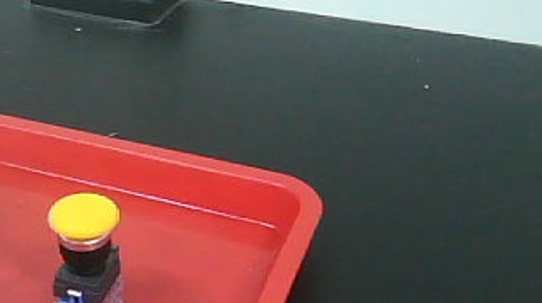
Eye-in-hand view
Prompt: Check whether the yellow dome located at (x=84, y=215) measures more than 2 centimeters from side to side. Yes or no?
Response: yes

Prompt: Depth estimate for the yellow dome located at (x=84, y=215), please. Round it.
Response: 46 centimeters

